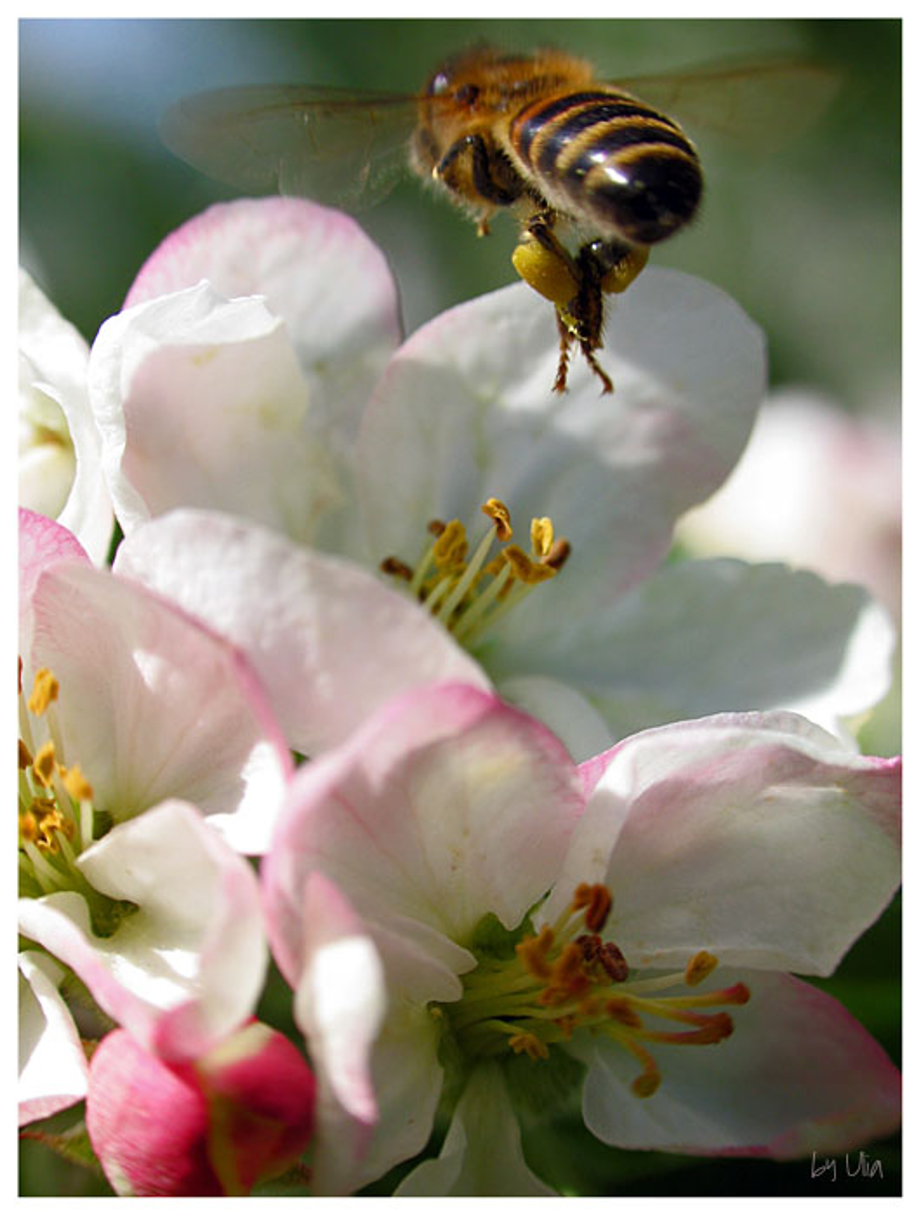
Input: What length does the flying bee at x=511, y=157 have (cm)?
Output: 2.4 centimetres
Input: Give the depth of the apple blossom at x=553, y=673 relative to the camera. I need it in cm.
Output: 9.4 centimetres
